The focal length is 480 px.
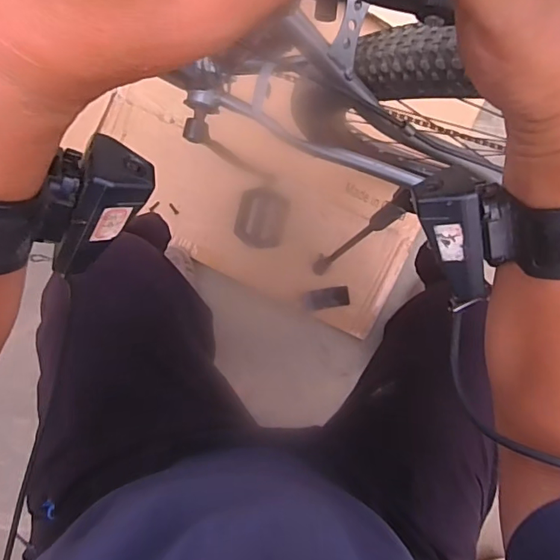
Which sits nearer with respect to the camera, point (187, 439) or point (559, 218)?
point (559, 218)

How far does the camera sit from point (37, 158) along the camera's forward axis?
178 mm

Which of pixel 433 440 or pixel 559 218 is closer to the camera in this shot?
pixel 559 218

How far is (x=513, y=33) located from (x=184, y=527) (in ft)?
0.95

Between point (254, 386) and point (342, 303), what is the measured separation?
21.9 centimetres

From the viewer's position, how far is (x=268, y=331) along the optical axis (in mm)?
872

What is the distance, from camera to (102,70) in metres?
0.15

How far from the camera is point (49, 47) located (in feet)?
0.45

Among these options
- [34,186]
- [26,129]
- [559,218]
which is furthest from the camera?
[559,218]

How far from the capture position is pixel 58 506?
0.43 m

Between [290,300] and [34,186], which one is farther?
[290,300]

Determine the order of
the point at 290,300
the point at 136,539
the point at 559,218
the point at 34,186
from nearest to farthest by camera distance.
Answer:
the point at 34,186 < the point at 559,218 < the point at 136,539 < the point at 290,300

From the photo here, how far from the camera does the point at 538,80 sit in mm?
176

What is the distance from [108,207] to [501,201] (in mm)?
191

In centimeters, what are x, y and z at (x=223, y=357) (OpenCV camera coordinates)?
(-10.4, 14.3, 88.0)

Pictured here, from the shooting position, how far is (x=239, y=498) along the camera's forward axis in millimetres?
314

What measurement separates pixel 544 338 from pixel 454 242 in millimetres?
68

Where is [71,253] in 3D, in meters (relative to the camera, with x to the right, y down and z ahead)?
(-0.103, -0.013, 0.238)

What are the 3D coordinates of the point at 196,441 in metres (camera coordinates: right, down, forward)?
(-0.080, 0.154, 0.459)

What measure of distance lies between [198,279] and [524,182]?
0.69m

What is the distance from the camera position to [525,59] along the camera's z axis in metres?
0.17

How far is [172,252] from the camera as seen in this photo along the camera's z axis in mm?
832

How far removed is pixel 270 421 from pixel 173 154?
506 millimetres
